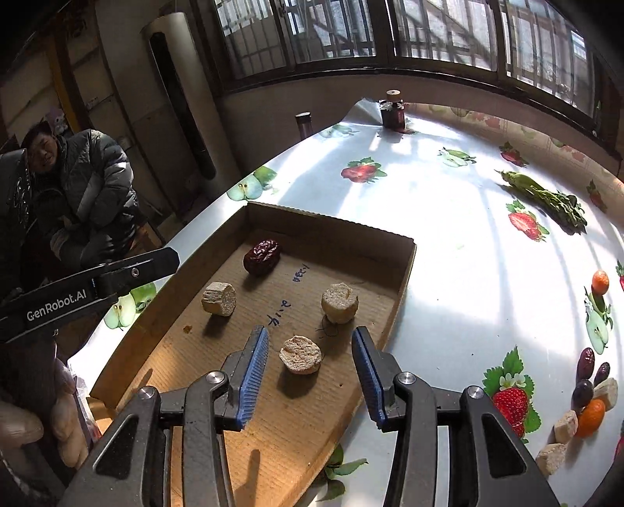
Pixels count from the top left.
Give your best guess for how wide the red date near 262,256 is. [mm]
42 mm

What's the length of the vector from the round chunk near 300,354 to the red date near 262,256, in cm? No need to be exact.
11 cm

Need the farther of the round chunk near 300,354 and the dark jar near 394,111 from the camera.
the dark jar

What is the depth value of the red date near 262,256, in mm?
229 mm

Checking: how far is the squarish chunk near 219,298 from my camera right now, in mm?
195 mm

